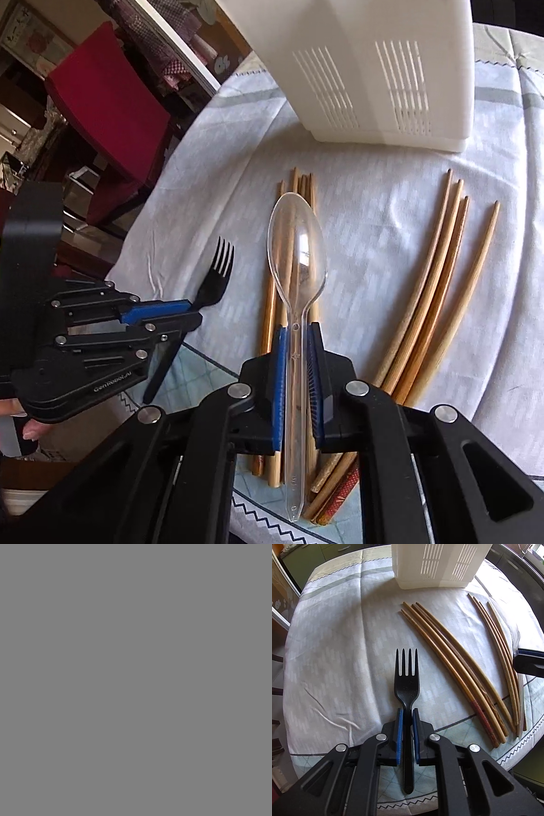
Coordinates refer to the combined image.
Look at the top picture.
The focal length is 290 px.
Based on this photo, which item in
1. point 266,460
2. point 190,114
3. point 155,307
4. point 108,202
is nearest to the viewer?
point 266,460

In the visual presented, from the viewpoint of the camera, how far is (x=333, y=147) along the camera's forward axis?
0.221 metres

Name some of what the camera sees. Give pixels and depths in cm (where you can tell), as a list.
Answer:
- fork (214, 280): 22.6 cm
- white slotted utensil holder (365, 65): 12.9 cm
- clear plastic spoon (297, 247)

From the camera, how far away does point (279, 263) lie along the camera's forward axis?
0.411ft

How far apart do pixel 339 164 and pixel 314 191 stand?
0.030 m

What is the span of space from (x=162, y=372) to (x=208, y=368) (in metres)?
0.049

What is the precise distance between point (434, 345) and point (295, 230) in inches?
4.00

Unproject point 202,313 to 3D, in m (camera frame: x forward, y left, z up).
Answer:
(0.230, 0.057, -0.034)

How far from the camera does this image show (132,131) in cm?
89.6

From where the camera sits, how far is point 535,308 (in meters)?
0.113

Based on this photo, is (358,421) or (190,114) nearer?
(358,421)

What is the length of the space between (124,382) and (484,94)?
0.348 metres

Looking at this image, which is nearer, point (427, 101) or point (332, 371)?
point (332, 371)

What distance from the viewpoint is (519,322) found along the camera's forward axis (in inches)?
4.59

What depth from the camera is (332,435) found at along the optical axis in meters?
0.066

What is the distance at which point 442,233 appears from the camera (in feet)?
0.508

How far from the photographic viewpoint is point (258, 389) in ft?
0.280

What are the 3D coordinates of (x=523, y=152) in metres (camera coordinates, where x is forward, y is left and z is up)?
(0.137, -0.184, 0.088)
